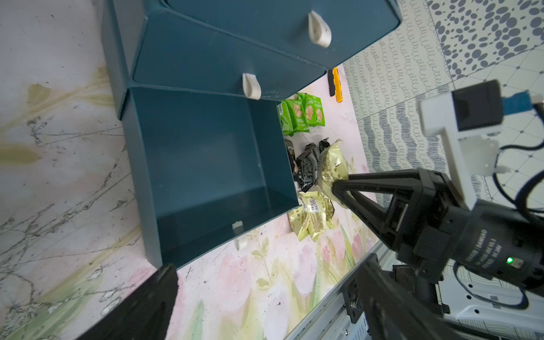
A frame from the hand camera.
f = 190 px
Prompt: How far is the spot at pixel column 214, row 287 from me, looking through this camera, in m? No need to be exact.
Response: 0.23 meters

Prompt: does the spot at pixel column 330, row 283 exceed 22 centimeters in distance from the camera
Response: yep

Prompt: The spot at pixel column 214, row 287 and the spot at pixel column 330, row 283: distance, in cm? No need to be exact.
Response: 26 centimeters

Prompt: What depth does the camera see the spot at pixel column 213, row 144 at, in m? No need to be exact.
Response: 0.27 meters

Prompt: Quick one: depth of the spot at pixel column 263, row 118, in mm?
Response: 306 millimeters

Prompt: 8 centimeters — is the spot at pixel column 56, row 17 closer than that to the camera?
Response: nope

